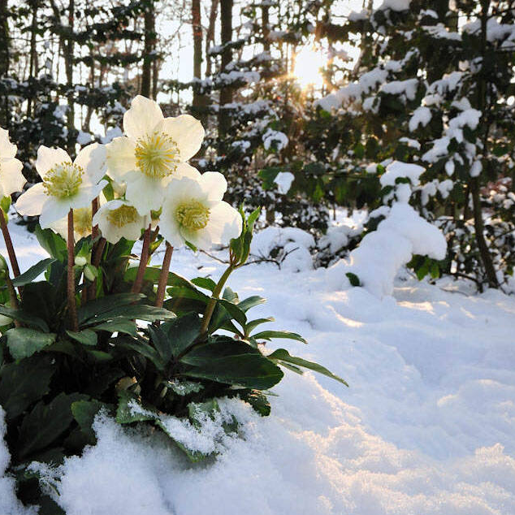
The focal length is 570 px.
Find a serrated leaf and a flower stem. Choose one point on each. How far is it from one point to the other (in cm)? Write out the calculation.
Serrated leaf: pixel (303, 363), depth ≈ 47.3 cm
Flower stem: pixel (71, 272), depth ≈ 41.8 cm
Difference in the image plane ≈ 19.8 cm
Depth difference = 47.3 − 41.8 = 5.5 cm
Total distance = √(difference in the image plane² + depth difference²) = √(19.8² + 5.5²) = 20.5 cm
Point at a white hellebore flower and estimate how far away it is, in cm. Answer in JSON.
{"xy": [152, 153], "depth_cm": 41.0}
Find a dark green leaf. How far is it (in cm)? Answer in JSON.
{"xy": [231, 365], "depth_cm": 42.8}
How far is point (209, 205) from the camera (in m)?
0.42
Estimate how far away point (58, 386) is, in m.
0.46
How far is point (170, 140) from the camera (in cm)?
41.6
